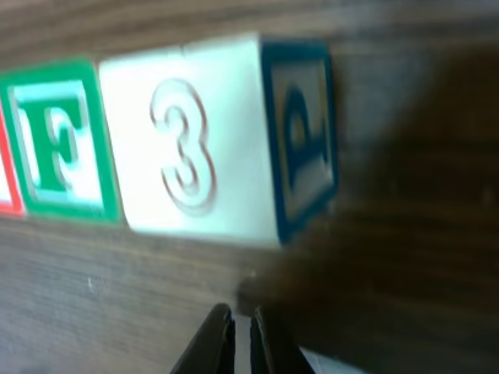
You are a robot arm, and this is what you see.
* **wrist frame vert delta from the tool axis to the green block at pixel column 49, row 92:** Up 5.6 cm
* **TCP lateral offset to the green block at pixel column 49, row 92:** Left 3.4 cm
